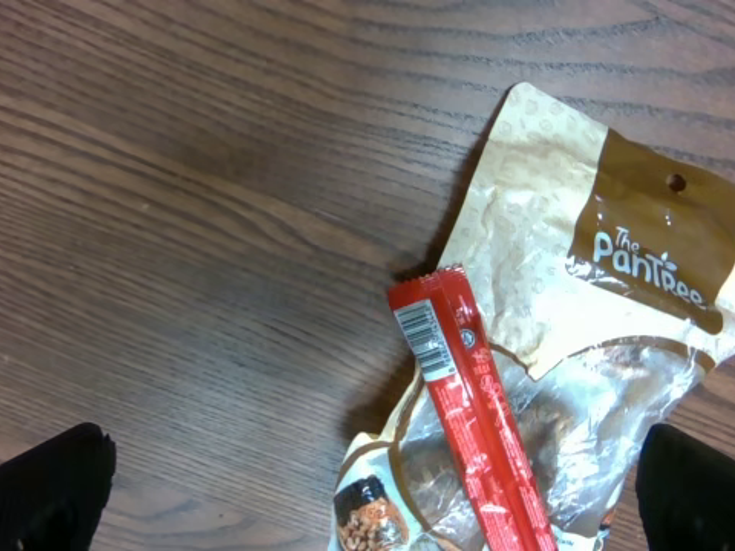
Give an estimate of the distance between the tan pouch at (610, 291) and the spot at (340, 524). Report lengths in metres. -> That's roughly 0.15 metres.
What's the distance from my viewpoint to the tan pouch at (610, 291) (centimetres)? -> Estimated at 19 centimetres.
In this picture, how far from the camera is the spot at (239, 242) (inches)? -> Looks like 8 inches.
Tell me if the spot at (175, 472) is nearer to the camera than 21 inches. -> Yes.
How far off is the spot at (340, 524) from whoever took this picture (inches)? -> 8 inches from the camera.
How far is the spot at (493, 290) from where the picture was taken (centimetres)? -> Roughly 20 centimetres from the viewpoint.
